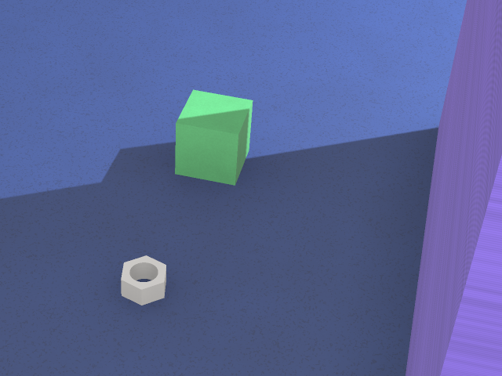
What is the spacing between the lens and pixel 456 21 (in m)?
0.659

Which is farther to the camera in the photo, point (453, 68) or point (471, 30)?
point (453, 68)

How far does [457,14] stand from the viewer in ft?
2.187

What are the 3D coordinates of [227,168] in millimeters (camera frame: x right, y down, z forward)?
(-12, -10, 497)

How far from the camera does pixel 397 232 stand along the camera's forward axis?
48.1 centimetres

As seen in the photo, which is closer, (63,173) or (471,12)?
(471,12)

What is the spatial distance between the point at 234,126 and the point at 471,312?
0.268 meters

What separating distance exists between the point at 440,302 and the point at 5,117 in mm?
320

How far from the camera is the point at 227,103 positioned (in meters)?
0.503

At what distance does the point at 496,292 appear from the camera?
228 mm

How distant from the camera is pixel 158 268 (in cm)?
43.5

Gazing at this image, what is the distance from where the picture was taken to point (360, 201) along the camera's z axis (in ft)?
1.635

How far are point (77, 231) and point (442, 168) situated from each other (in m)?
0.176

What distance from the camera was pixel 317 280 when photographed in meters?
0.450

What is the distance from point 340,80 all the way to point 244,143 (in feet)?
0.363

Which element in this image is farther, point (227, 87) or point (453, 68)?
point (227, 87)

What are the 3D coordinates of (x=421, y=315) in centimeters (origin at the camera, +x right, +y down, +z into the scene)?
(6.7, 5.0, 37.7)

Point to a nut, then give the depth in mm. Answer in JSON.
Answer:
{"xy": [143, 289], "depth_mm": 425}
